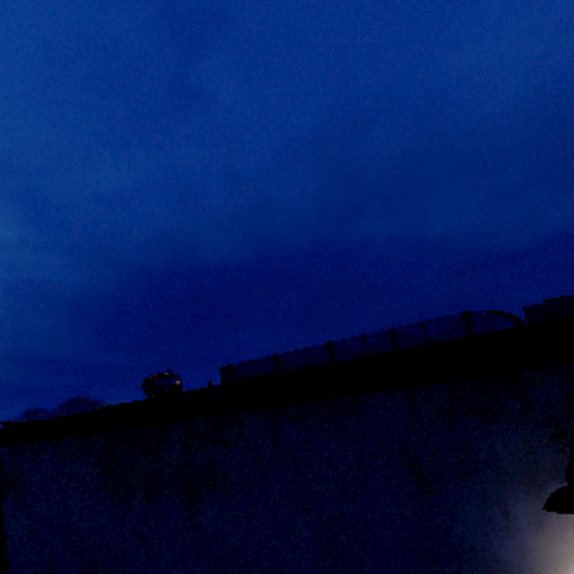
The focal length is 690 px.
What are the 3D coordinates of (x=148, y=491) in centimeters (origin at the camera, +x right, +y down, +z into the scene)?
(-141, 208, 669)

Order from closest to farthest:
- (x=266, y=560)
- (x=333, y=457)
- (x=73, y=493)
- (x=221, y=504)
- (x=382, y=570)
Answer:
(x=382, y=570) < (x=333, y=457) < (x=266, y=560) < (x=221, y=504) < (x=73, y=493)

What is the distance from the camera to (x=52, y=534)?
8.00 m

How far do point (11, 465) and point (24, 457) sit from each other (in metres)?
0.42

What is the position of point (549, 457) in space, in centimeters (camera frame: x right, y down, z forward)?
(151, 101, 406)

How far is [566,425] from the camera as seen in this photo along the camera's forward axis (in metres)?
4.00

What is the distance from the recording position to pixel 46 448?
26.8 feet

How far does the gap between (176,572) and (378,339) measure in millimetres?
3778

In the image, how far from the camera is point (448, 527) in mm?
4458

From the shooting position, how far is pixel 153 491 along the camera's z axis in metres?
6.64

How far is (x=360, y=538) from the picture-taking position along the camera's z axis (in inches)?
194

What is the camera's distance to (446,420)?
4.51 m

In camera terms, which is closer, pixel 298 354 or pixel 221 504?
pixel 221 504

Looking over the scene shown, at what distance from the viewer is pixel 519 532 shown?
4143 millimetres

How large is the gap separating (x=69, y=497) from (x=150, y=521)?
5.35ft

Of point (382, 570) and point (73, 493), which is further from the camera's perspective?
point (73, 493)

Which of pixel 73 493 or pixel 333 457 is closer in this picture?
pixel 333 457

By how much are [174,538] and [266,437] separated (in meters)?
1.68

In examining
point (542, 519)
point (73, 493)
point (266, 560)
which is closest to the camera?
point (542, 519)

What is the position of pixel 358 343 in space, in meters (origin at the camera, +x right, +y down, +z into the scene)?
(0.88, 0.76, 8.83)

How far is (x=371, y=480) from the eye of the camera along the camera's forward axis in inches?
192

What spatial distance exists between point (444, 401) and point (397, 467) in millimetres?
607

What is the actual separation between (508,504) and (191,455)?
3.05m
